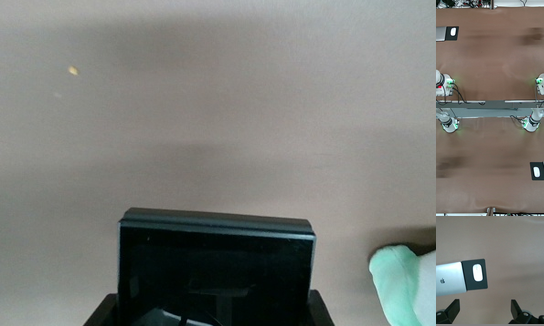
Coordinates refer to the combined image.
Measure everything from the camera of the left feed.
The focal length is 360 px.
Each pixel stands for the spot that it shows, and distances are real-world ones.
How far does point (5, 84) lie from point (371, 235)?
0.312 metres

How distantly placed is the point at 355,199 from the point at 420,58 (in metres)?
0.115

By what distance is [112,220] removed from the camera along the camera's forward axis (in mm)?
309

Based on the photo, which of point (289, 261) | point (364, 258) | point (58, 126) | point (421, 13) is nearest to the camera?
point (289, 261)

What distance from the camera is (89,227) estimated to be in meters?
0.314

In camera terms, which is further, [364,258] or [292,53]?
[364,258]

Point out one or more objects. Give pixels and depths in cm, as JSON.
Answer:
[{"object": "phone", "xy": [217, 283], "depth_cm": 13.1}]

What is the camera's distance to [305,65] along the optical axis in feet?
0.798

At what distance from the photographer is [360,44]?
0.769ft

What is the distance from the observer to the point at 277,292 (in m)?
0.130

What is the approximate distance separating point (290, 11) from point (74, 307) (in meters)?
0.334

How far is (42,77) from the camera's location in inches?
10.33

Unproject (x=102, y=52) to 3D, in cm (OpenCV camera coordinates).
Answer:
(-8.0, -7.7, 25.1)

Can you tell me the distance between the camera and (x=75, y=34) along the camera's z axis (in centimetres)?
24.8

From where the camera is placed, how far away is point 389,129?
25.6 centimetres

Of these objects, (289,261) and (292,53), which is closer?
(289,261)

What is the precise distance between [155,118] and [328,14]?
14.0 centimetres

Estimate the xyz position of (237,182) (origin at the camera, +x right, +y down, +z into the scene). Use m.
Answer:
(0.016, 0.016, 0.284)
